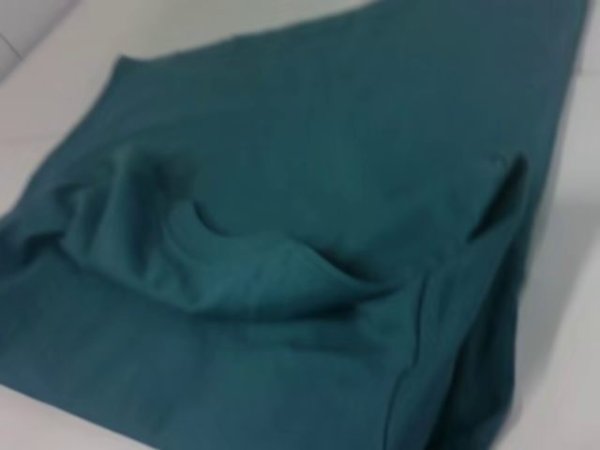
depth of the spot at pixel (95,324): 41 centimeters
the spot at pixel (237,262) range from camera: 38 centimeters
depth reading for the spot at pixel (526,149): 34 centimeters
